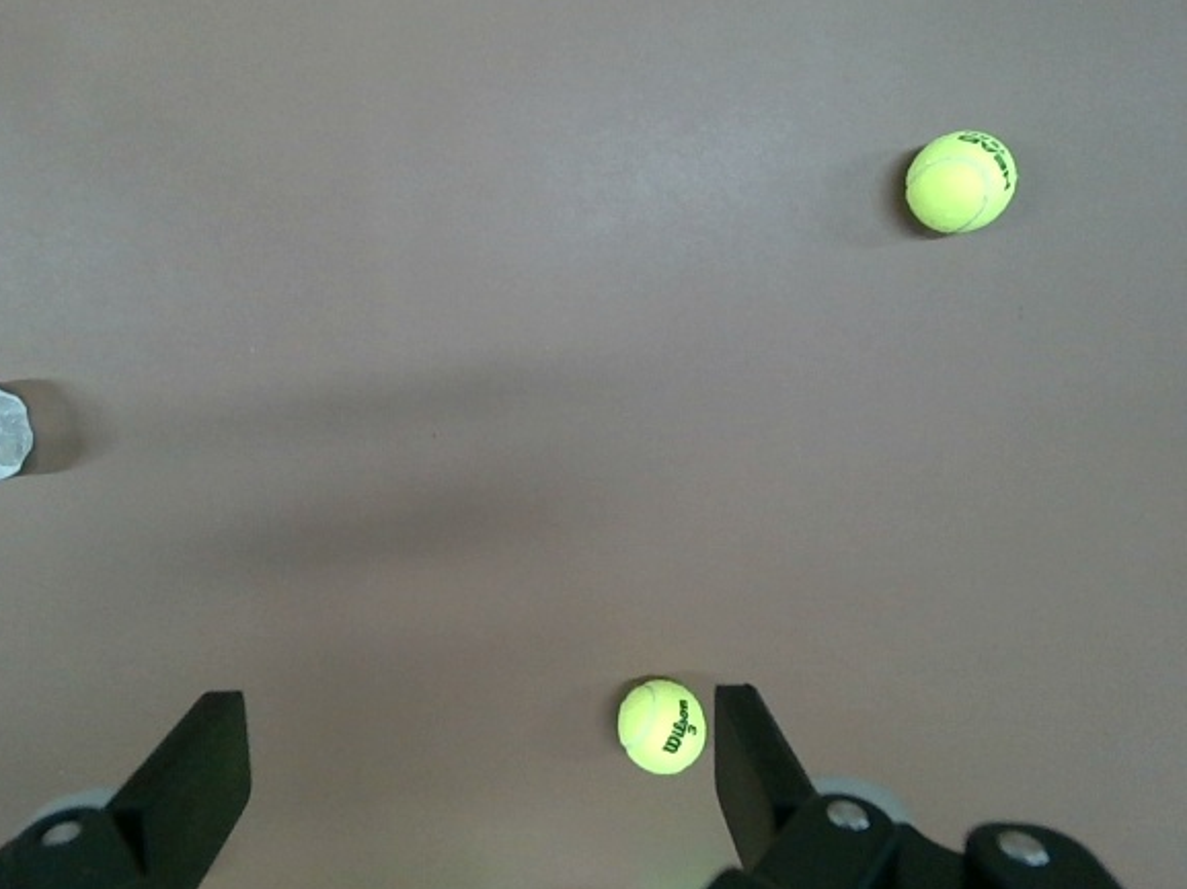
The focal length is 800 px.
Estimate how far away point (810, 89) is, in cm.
55.6
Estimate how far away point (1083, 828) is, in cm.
66.2
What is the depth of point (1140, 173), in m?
0.56
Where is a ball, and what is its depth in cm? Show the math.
Pixel: (962, 181)
Opposite edges: (925, 146), (996, 217)
Size in pixels = √((996 - 925)² + (217 - 146)²) = 100 px
Physical size ≈ 6.6 cm
Distance = focal length · physical size / size in pixels = 800 · 6.6 / 100 = 52.8 cm
